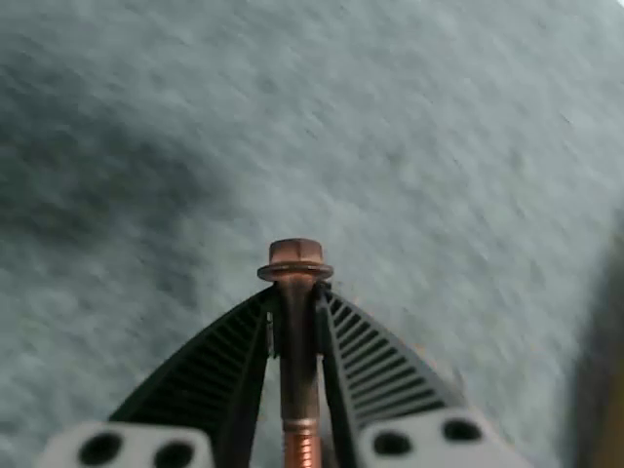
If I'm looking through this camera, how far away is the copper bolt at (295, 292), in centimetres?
Estimated at 11.5 centimetres.
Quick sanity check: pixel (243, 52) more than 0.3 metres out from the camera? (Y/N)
N
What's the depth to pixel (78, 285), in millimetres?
Pixel (78, 285) sits about 150 millimetres away.
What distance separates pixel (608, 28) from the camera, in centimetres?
About 28.8 centimetres from the camera.
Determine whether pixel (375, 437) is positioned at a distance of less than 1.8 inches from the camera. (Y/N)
N
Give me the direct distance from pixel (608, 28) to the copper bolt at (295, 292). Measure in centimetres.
Approximately 30.4 centimetres.
